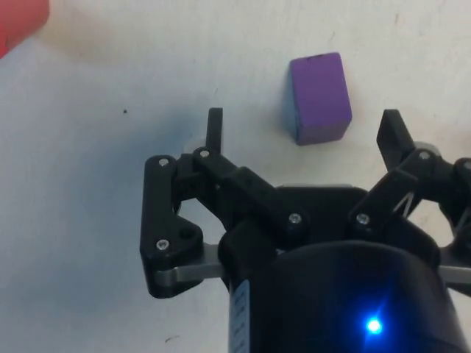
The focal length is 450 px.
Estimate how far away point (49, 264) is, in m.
0.345
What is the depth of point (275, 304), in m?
0.112
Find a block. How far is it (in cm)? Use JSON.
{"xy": [319, 97], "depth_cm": 25.2}
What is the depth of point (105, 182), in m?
0.305
